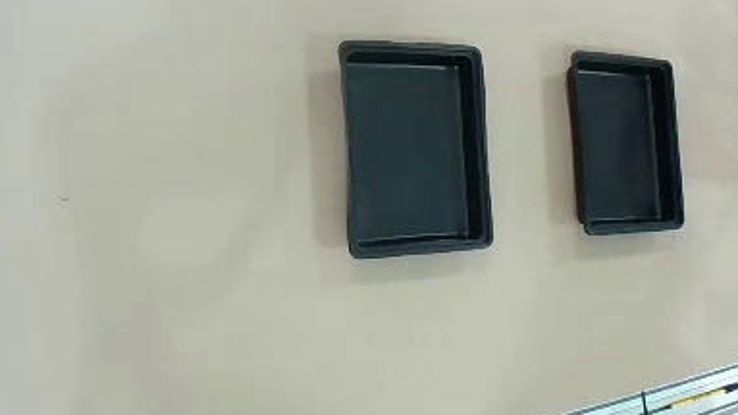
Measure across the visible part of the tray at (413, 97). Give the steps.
Real span: about 12.8 cm
Edges: (347, 150), (484, 144)
Span in the image = sqrt((484 - 347)^2 + (150 - 144)^2) = 137 px
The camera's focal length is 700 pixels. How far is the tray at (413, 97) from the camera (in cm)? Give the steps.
Distance from the camera = focal length * real span / span in the image = 700 * 12.8 / 137 = 65.4 cm
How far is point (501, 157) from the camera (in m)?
0.679
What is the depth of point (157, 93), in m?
0.531
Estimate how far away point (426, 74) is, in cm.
63.8
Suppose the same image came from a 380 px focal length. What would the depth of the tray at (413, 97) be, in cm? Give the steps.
Distance from the camera = focal length * real span / span in the image = 380 * 12.8 / 137 = 35.5 cm
